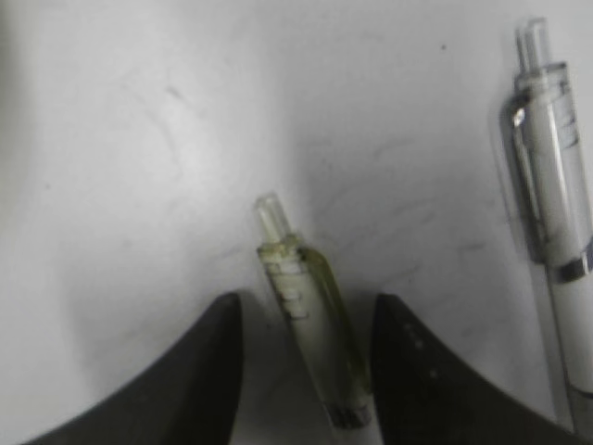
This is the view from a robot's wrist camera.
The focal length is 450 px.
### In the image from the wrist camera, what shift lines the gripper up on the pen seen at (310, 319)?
right: 0.1 centimeters, then up: 0.5 centimeters

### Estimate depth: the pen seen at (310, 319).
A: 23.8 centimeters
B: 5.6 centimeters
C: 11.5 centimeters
C

